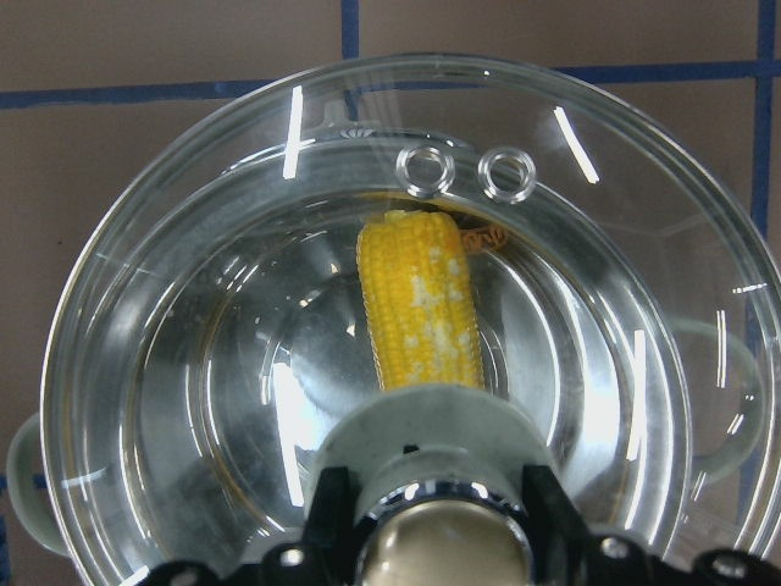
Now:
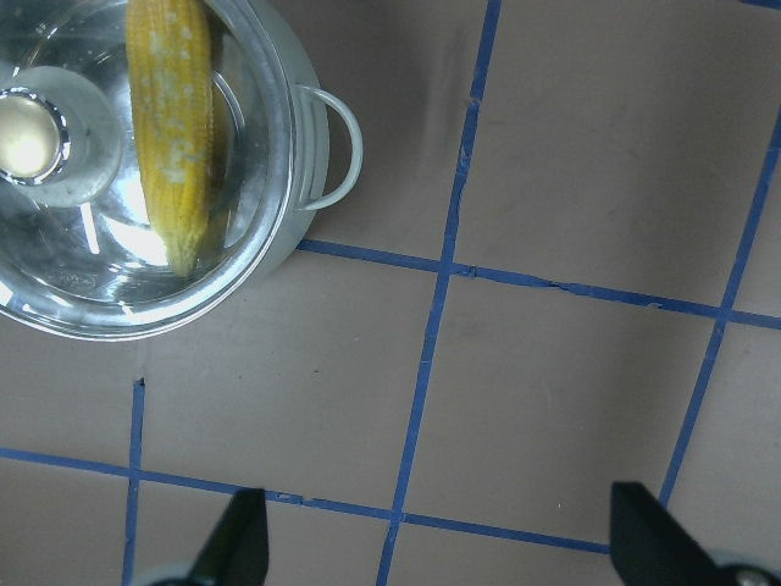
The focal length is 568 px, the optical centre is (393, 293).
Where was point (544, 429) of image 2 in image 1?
out of view
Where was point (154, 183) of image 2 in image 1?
hidden
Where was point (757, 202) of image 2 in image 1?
out of view
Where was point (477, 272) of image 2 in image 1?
out of view
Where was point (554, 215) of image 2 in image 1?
out of view
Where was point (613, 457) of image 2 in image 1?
out of view
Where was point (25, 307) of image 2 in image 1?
out of view
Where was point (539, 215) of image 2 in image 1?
out of view
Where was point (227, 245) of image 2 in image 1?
hidden
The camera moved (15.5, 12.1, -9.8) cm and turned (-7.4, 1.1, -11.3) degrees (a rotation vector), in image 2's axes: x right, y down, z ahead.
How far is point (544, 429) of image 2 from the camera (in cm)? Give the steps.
Same point in image 1: out of view, so can't triangulate
Depth ~ 50.1 cm
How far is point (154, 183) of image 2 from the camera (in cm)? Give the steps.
Same point in image 1: hidden, so can't triangulate
Depth ~ 36.8 cm
